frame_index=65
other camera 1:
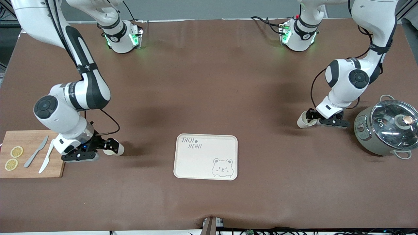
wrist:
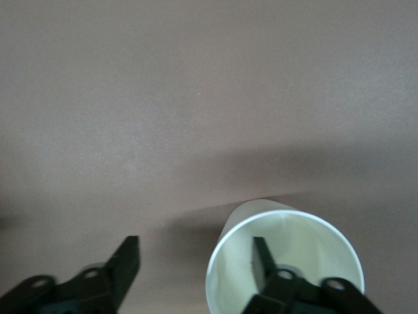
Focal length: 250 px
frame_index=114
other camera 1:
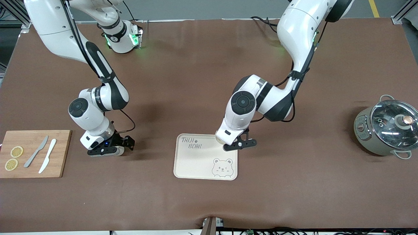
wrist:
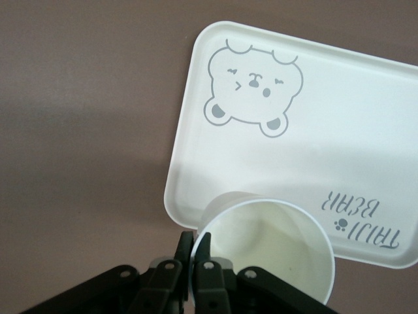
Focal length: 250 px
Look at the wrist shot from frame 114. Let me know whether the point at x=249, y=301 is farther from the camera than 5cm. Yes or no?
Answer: yes
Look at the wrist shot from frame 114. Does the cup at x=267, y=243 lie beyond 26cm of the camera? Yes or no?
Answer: no
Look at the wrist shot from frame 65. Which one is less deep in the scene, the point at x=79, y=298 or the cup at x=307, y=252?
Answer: It's the point at x=79, y=298.
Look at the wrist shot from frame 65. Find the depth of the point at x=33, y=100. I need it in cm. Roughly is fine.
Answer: The camera is 21cm from the point at x=33, y=100.
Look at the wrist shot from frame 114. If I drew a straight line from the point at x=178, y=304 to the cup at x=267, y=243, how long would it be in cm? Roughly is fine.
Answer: It comes to 11cm.
